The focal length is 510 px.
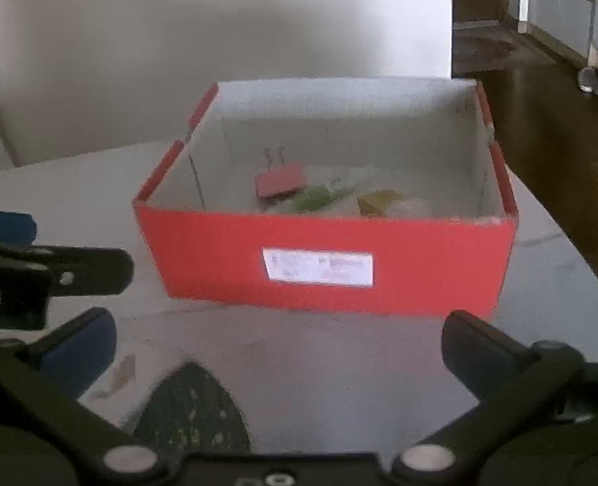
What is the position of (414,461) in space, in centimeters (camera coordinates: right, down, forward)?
(1.6, 3.1, 6.5)

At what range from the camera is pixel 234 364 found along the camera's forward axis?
1.215ft

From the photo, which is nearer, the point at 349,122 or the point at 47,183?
the point at 349,122

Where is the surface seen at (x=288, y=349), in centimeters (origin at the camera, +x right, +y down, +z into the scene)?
(-0.7, 8.1, 37.6)

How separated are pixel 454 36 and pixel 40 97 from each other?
2.30 m

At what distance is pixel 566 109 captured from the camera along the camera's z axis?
1997mm

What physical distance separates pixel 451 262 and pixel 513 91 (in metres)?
2.16

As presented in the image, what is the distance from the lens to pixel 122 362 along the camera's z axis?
1.240ft

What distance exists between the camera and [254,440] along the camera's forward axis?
32.1 centimetres

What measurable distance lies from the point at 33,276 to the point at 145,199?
23.2 centimetres

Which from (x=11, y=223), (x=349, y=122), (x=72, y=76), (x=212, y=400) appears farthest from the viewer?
(x=72, y=76)

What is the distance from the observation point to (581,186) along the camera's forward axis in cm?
160.2

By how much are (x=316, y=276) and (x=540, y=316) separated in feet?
0.60

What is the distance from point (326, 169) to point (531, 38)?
267.4cm

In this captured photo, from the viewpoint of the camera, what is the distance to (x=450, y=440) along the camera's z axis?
2.71 inches

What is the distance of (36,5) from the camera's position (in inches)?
39.03

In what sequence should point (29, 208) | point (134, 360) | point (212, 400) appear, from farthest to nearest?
point (29, 208)
point (134, 360)
point (212, 400)

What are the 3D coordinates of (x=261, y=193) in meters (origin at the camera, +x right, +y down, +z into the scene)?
(-0.037, -0.048, 0.487)

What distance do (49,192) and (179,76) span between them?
2.338 feet

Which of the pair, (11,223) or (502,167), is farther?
(502,167)

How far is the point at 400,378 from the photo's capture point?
346 millimetres

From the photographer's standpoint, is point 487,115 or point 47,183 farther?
point 47,183

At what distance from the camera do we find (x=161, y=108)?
1.24m
